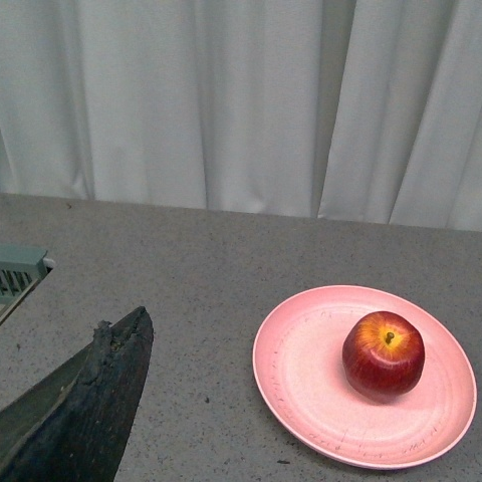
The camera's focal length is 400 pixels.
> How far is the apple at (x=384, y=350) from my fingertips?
29.2 cm
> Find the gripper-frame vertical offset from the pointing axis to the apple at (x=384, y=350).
20.0 cm down
